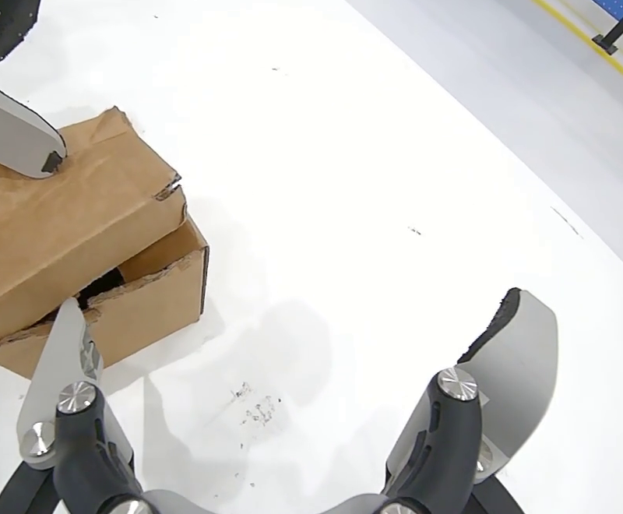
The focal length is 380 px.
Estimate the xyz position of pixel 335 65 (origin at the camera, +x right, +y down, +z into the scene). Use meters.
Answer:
(0.017, -0.168, 0.337)

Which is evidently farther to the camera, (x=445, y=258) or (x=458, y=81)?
(x=458, y=81)

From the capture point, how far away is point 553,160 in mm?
1473

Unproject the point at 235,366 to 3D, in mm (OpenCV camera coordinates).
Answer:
(-45, 61, 200)

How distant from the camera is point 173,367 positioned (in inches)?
7.52

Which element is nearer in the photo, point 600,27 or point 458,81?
point 458,81

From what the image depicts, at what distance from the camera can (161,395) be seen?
184mm

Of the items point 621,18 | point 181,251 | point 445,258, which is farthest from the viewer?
point 621,18

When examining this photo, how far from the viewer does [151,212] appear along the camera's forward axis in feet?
0.424

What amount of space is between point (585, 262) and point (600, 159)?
1.623m

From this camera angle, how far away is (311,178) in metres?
0.273

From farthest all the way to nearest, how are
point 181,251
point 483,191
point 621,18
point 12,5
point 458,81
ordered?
point 621,18
point 458,81
point 483,191
point 12,5
point 181,251

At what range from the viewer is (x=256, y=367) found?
0.666 ft

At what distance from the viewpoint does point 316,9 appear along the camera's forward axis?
369mm

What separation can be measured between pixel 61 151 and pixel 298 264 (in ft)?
0.465

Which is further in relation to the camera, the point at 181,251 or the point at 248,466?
the point at 248,466

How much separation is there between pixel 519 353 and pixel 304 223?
0.180 metres

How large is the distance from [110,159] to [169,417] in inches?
4.99

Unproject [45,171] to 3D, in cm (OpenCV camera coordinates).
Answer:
(-10.1, -3.2, 13.1)

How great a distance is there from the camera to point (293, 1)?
36.6 cm

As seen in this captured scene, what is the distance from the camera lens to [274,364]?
8.13 inches

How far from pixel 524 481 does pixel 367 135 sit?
0.261 meters

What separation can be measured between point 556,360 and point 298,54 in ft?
1.064
